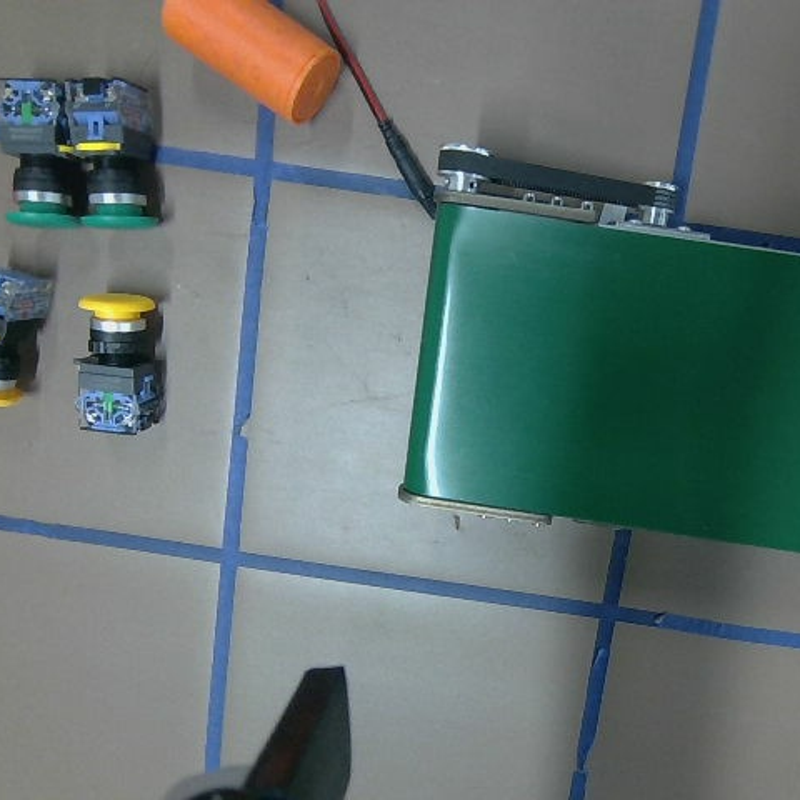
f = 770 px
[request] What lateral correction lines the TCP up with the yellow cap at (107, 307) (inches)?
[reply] Left: 9.6 inches
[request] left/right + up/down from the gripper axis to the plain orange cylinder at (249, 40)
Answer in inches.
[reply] Left: 6.0 inches, then up: 8.4 inches
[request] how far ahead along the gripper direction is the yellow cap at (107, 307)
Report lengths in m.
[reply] Approx. 0.279 meters
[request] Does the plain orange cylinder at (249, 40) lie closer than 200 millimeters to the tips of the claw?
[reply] No
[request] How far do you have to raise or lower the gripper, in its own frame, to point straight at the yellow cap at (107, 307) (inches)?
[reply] Up: 3.1 inches
